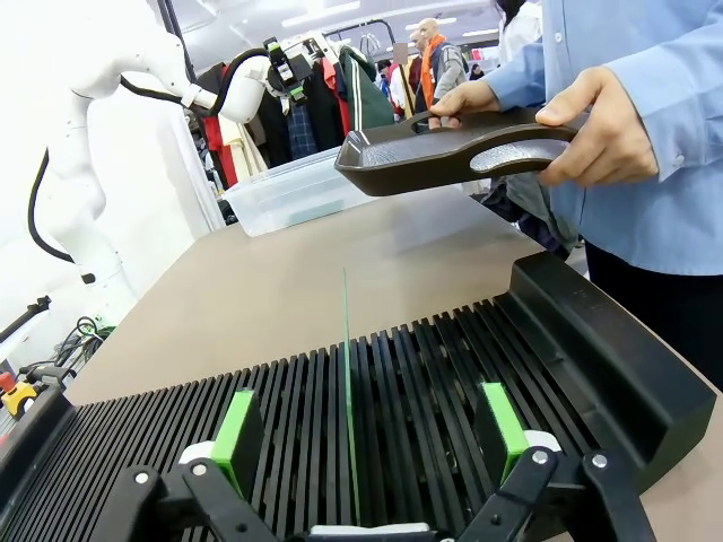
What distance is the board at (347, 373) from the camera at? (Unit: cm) 26.2 cm.
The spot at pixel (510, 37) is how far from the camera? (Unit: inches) 75.9 in.
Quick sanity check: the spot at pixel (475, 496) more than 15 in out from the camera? No.
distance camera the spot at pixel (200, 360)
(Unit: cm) 38.0 cm.
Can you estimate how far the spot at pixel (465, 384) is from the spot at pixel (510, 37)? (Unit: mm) 2368 mm.
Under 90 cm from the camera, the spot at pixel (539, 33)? No.
